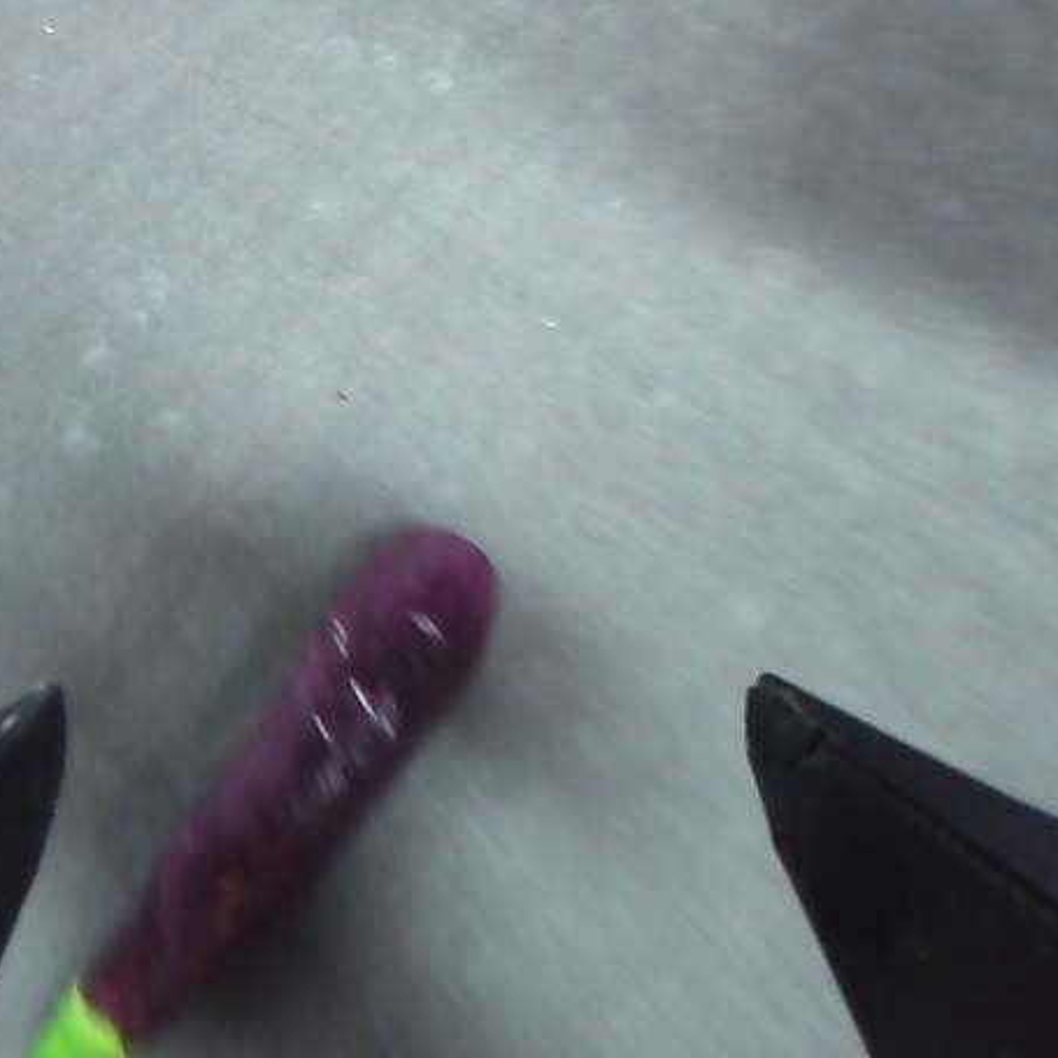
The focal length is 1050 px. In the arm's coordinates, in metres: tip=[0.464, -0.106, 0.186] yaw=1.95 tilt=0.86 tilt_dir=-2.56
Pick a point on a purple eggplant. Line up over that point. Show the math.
Purple eggplant: pixel (389, 656)
Where the gripper would land: (559, 889)
Offset right in the image ≈ -0.036 m
Offset up in the image ≈ 0.053 m
Image right, in the arm's axes = (cos(yaw), sin(yaw)) = (cos(1.95), sin(1.95)) = (-0.370, 0.929)
Image up, in the arm's axes = (-sin(yaw), cos(yaw)) = (-0.929, -0.370)
Move = offset right · image right + offset up · image up = -0.036 · (-0.370, 0.929) + 0.053 · (-0.929, -0.370) = (-0.036, -0.053) m
Target = tip + move = (0.464, -0.106) + (-0.036, -0.053) = (0.428, -0.159) m
Distance to move = √((-0.036)² + (-0.053)²) = 0.064 m
Already lined up (within 0.02 m)? 0.064 ≥ 0.02, so no
